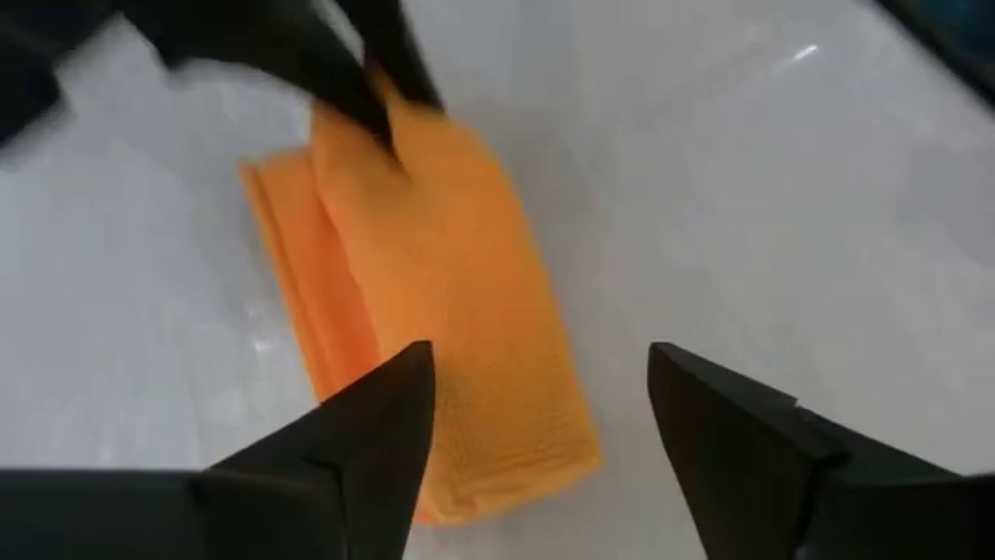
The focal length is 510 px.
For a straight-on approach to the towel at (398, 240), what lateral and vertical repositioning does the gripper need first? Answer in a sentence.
To aim the arm at the towel, jog it 0.042 metres to the left and 0.016 metres up.

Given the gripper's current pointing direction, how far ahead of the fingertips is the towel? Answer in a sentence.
The approach-axis offset between the TCP and the towel is 0.052 metres.

